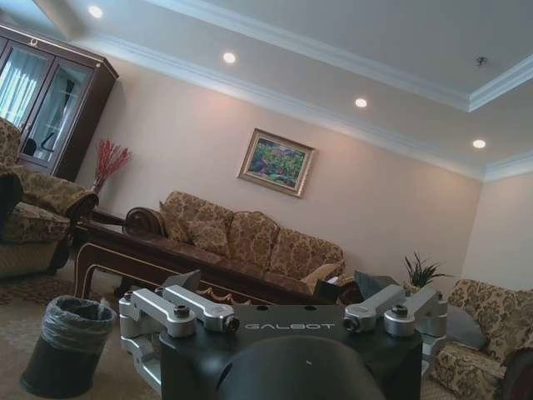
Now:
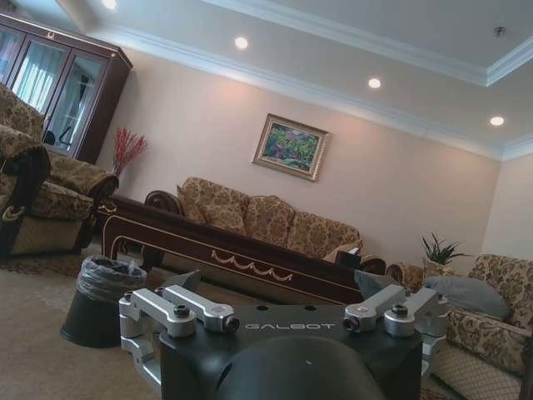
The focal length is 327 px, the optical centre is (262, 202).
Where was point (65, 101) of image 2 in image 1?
[47, 109]
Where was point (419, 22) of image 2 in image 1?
[405, 48]
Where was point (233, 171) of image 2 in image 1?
[218, 185]
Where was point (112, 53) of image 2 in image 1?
[97, 63]
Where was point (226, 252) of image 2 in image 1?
[203, 283]
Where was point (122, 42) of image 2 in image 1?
[108, 51]
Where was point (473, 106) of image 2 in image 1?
[456, 129]
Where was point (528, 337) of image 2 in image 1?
[500, 378]
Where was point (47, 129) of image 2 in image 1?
[28, 138]
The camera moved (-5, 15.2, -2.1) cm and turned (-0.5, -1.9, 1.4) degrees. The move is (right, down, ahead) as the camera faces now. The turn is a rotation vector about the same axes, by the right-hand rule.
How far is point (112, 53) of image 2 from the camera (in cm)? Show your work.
In image 1: (97, 63)
Lens distortion: small
With the camera's turn undone = (97, 63) rotated by (0.5, 1.9, -1.4) degrees = (106, 66)
Shift in y = 66 - 53 = 13 px
Pixels from centre = 66 - 202 = -136 px
Depth = (focal length * move down - pixels from centre * move ahead) / shift = (327 * 15.2 - (-136) * (-2.1)) / 13 = (4970.4 - 285.6) / 13 = 4684.8 / 13 = 360.4 cm
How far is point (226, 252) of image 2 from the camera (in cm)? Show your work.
In image 1: (203, 283)
Lens distortion: small
With the camera's turn undone = (203, 283) rotated by (0.5, 1.9, -1.4) degrees = (216, 281)
Shift in y = 281 - 252 = 29 px
Pixels from centre = 281 - 202 = 79 px
Depth = (focal length * move down - pixels from centre * move ahead) / shift = (327 * 15.2 - 79 * (-2.1)) / 29 = (4970.4 - (-165.9)) / 29 = 5136.3 / 29 = 177.1 cm
